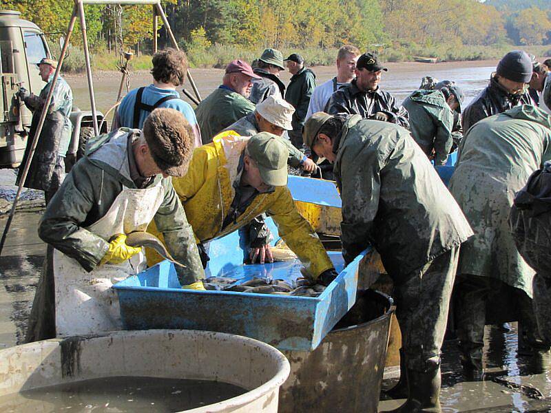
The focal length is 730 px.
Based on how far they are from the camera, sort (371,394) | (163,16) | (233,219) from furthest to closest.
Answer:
(163,16), (233,219), (371,394)

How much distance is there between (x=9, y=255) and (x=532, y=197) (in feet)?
19.4

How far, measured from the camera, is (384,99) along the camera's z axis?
691 centimetres

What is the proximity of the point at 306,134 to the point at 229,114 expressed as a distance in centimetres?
233

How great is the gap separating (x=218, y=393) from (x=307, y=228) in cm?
161

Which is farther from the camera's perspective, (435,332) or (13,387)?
(435,332)

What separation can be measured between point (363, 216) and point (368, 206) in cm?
7

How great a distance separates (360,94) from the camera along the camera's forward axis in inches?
267

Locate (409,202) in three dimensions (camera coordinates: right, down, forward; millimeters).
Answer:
(767, -26, 4160)

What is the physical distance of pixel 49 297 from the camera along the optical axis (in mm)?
3709

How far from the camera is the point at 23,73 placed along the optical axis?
11.6m

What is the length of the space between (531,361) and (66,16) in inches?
1145

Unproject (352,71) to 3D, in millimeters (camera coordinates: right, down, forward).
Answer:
(849, -1496, 8031)

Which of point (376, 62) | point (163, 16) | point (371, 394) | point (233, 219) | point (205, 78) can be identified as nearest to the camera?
point (371, 394)

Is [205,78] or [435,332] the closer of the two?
[435,332]

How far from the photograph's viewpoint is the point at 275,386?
2936mm

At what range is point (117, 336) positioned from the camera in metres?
3.50

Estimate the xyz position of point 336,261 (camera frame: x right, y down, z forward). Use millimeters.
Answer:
(448, 403, 5344)

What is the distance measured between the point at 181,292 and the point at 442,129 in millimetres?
4824

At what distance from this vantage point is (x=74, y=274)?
364 cm

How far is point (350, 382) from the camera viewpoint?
3762 millimetres

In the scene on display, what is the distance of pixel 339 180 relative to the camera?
437 centimetres

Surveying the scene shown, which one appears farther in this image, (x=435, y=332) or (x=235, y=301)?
(x=435, y=332)
